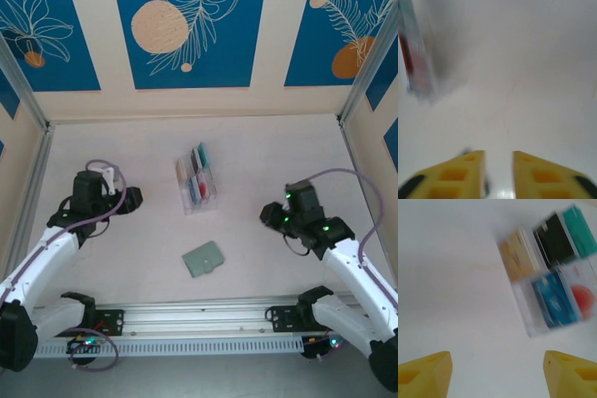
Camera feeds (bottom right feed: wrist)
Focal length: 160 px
1. Give me the range from the camera to the spot at (424, 311). Report lengths in centimetres. Roughly is fine.
23
2. From where the camera is, is the spot at (555, 324) the more distant one compared to the spot at (402, 278)?
Yes
3. What's the range from the camera to the spot at (596, 384) (centimetres)? Roughly is fine.
6
4. I need the actual distance from the spot at (596, 384) to the spot at (562, 287), not the on-screen one. Report lengths in centimetres. Roughly is fine.
23
